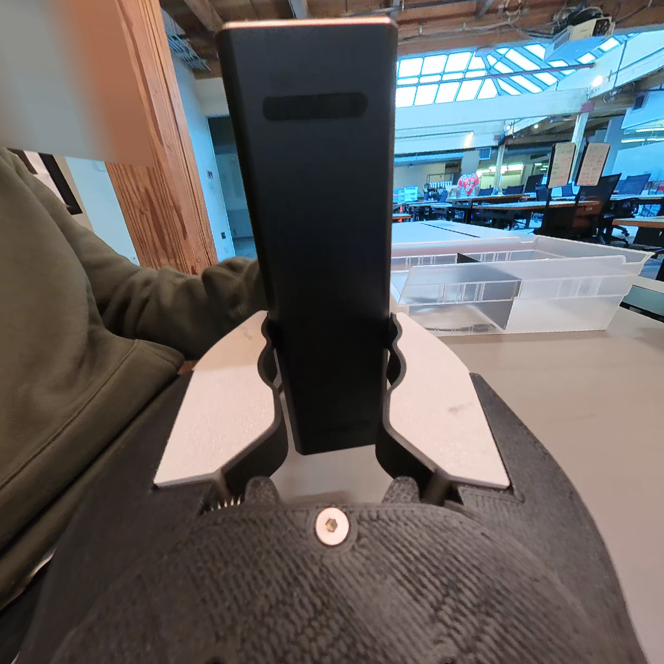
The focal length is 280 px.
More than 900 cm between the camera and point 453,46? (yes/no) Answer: No.
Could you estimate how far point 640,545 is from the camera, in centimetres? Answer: ~14.8 cm.
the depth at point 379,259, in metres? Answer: ~0.103 m.
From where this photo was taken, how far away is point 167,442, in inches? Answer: ~2.7 in.
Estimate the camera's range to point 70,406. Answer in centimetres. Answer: ~20.6 cm.
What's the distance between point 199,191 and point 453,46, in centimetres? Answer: ~539.8 cm.
